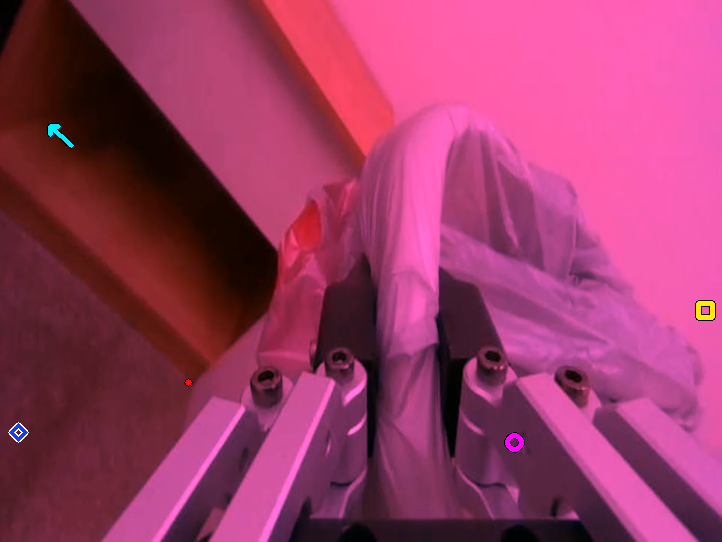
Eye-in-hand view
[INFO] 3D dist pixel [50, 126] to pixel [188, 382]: 35.9 centimeters
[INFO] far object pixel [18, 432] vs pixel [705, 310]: Pixel [705, 310]
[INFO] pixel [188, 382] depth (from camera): 63.1 centimeters
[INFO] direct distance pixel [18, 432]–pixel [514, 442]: 58.0 centimeters
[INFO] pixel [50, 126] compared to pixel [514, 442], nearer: Pixel [514, 442]
